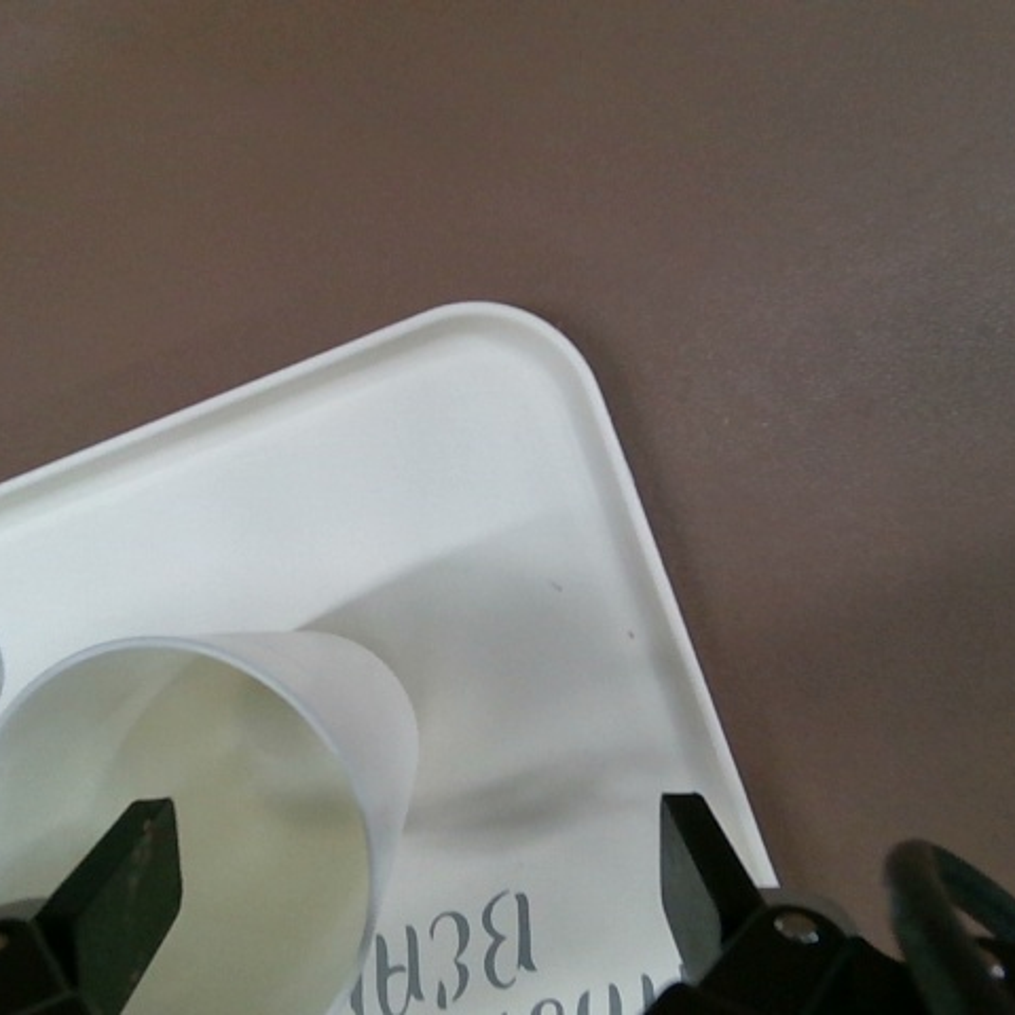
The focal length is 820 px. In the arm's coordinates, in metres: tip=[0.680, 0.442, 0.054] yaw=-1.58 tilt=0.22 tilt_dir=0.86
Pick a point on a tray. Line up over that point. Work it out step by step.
Tray: at (417, 495)
Where the gripper would land: (462, 743)
Gap right in the picture ≈ -0.011 m
Gap up in the picture ≈ 0.065 m
Picture right, in the arm's axes = (cos(yaw), sin(yaw)) = (cos(-1.58), sin(-1.58)) = (-0.009, -1.000)
Picture up, in the arm's axes = (-sin(yaw), cos(yaw)) = (1.000, -0.009)
Move = gap right * picture right + gap up * picture up = -0.011 * (-0.009, -1.000) + 0.065 * (1.000, -0.009) = (0.065, 0.010) m
Target = tip + move = (0.680, 0.442) + (0.065, 0.010) = (0.745, 0.452) m
Length of the move = sqrt(0.065^2 + 0.010^2) = 0.066 m
Lined up already (within 0.02 m)? 0.066 >= 0.02, so no
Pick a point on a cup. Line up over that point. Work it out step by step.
Cup: at (278, 739)
Where the gripper would land: (462, 743)
Gap right in the picture ≈ -0.049 m
Gap up in the picture ≈ 0.002 m
Picture right, in the arm's axes = (cos(yaw), sin(yaw)) = (cos(-1.58), sin(-1.58)) = (-0.009, -1.000)
Picture up, in the arm's axes = (-sin(yaw), cos(yaw)) = (1.000, -0.009)
Move = gap right * picture right + gap up * picture up = -0.049 * (-0.009, -1.000) + 0.002 * (1.000, -0.009) = (0.002, 0.049) m
Target = tip + move = (0.680, 0.442) + (0.002, 0.049) = (0.682, 0.491) m
Length of the move = sqrt(0.002^2 + 0.049^2) = 0.049 m
Lined up already (within 0.02 m)? 0.049 >= 0.02, so no
